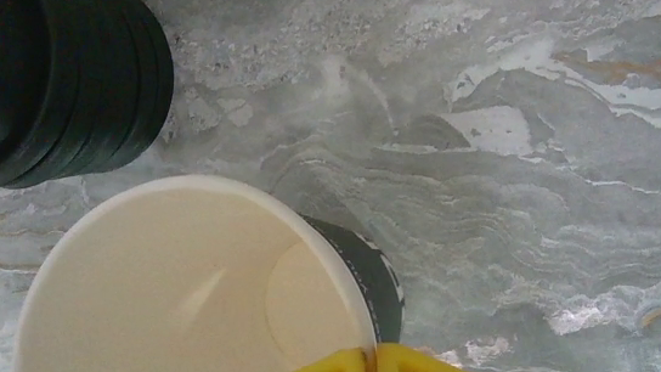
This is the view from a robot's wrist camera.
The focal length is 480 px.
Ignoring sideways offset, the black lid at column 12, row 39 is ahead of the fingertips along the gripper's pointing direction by 9.2 centimetres.
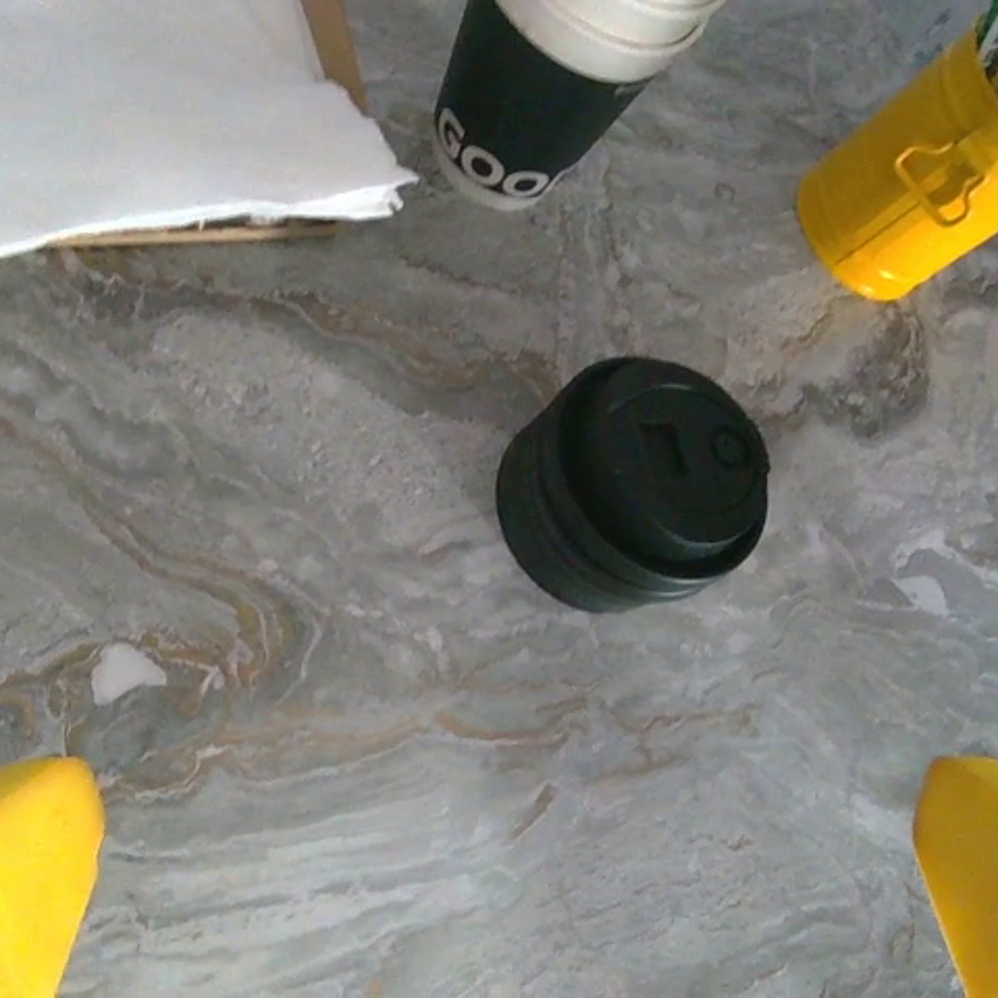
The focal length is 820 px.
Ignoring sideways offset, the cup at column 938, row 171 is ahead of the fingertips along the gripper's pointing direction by 34.8 centimetres.
